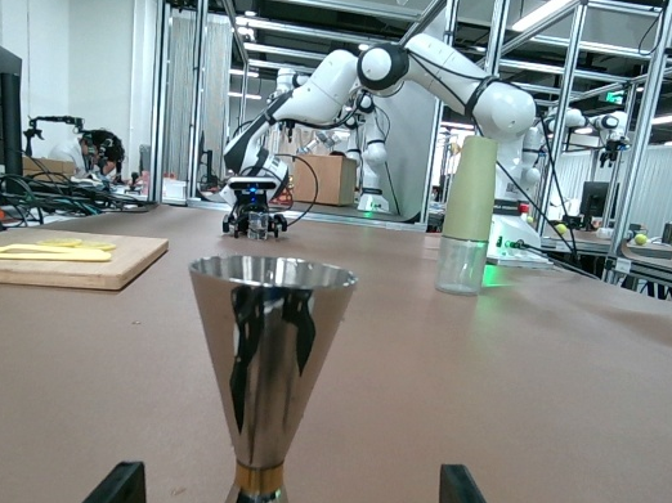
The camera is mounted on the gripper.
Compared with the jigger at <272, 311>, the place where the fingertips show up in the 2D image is lower.
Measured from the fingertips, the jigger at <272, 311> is 2.6in away.
